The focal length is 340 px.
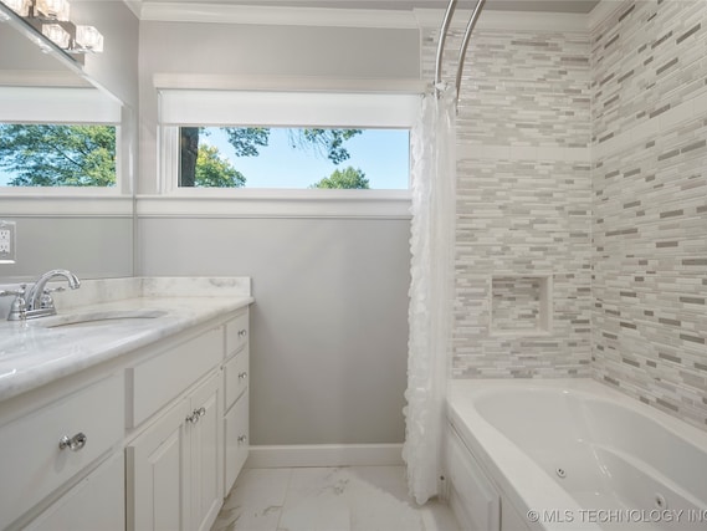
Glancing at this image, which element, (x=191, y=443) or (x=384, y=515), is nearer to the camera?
(x=191, y=443)

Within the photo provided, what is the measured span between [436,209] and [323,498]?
137 centimetres

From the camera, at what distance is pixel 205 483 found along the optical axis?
1.13m

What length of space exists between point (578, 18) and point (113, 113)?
2330 mm

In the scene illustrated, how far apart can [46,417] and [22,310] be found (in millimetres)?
701

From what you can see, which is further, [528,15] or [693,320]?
[528,15]

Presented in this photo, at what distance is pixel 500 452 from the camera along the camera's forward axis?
100cm

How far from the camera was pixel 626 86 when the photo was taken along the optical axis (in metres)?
1.50

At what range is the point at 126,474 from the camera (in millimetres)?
753

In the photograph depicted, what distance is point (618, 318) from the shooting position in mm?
1551

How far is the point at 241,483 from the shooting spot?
5.24 feet

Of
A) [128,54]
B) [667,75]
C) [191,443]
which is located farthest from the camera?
[128,54]

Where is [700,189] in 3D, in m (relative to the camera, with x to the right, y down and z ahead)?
(1.22, -0.27, 1.16)

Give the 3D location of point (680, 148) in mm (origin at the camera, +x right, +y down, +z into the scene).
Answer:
(1218, -435, 1236)

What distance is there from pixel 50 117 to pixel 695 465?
8.30 ft

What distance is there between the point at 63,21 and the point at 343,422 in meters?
2.07

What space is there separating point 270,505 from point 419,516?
63cm

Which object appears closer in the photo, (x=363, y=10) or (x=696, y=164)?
(x=696, y=164)

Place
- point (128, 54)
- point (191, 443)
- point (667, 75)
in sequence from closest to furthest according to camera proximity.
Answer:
point (191, 443) < point (667, 75) < point (128, 54)

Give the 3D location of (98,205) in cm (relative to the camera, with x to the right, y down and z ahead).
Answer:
(-113, -26, 150)

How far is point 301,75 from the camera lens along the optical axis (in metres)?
1.73

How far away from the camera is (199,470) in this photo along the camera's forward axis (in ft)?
3.59

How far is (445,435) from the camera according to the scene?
56.7 inches
